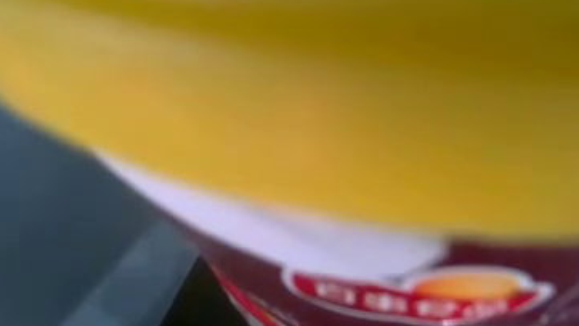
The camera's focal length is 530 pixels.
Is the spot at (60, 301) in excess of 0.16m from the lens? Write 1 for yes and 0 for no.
1

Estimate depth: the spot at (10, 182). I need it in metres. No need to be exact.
around 0.31m

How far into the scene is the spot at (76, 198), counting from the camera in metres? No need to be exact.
around 0.31m

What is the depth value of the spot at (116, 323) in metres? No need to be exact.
around 0.27m

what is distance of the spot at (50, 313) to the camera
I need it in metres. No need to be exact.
around 0.28m

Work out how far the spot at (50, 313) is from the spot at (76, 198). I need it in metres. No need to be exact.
around 0.06m

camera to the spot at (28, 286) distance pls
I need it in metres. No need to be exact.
around 0.29m

